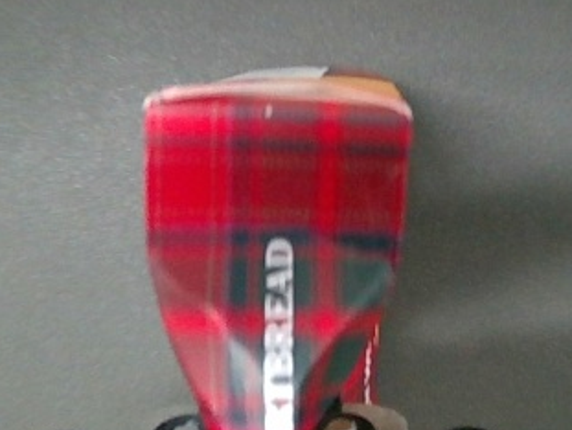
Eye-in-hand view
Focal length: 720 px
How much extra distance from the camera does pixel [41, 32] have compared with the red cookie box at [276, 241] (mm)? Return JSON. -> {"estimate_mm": 113}
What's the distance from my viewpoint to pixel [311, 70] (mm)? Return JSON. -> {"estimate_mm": 222}
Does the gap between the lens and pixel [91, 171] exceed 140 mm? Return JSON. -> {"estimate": true}
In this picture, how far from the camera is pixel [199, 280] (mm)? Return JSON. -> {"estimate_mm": 117}
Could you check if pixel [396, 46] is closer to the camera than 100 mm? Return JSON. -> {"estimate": false}
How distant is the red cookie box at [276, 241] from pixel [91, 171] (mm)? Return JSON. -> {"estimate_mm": 130}
